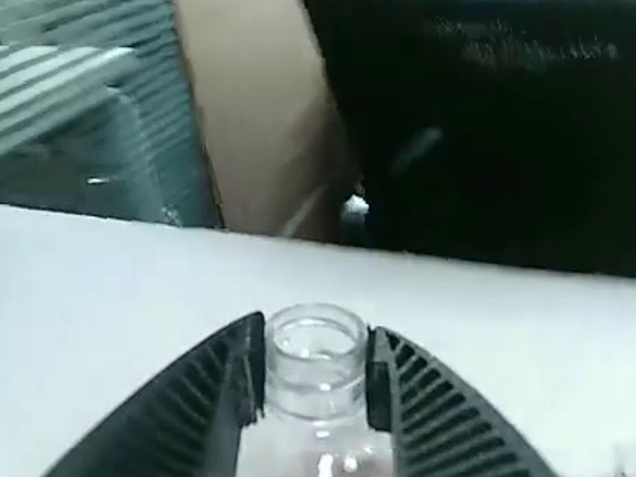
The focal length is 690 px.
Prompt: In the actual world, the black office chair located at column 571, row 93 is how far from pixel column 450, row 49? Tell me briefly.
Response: It comes to 3.9 inches.

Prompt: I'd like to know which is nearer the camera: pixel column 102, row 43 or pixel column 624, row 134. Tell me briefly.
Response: Pixel column 624, row 134 is in front.

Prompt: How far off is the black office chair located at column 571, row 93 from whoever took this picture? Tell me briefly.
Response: Roughly 20.6 inches.

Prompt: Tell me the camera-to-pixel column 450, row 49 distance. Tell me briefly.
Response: It's about 21.0 inches away.

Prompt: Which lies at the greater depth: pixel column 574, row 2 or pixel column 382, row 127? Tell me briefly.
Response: Pixel column 382, row 127 is further away.

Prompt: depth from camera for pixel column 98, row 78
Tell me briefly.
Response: The depth is 40.6 inches.

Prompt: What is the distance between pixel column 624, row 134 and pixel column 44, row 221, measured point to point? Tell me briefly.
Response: Estimated: 19.9 inches.

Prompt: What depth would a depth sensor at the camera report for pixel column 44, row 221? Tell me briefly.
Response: 25.1 inches.

